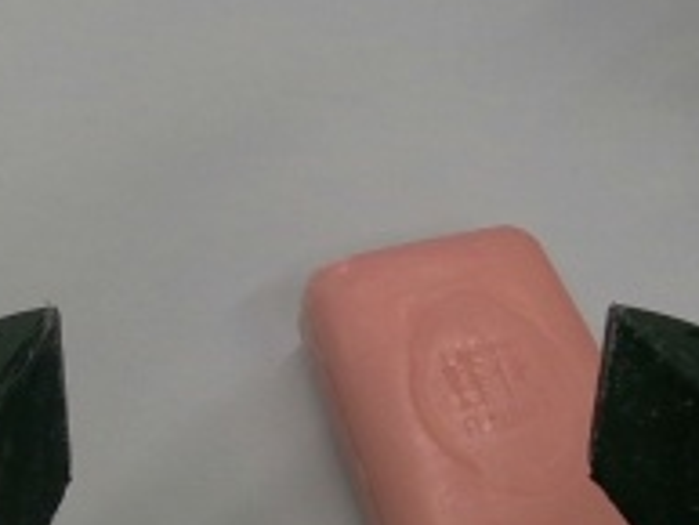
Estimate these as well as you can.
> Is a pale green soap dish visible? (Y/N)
N
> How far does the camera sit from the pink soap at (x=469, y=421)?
144 millimeters
